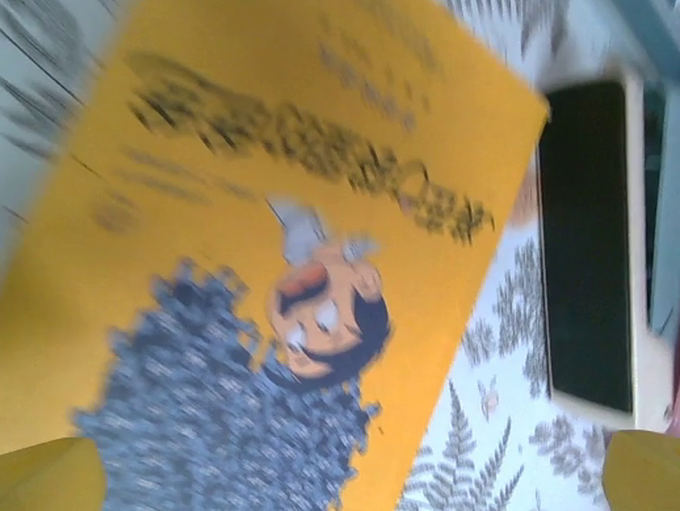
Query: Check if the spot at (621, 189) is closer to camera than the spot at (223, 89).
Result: no
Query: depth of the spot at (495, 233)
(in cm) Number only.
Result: 19.1
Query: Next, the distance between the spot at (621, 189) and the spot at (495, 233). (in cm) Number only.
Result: 5.1
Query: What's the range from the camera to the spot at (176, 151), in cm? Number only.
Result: 12.9
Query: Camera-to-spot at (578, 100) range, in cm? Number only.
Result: 19.9
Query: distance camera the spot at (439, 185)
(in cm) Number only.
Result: 17.5
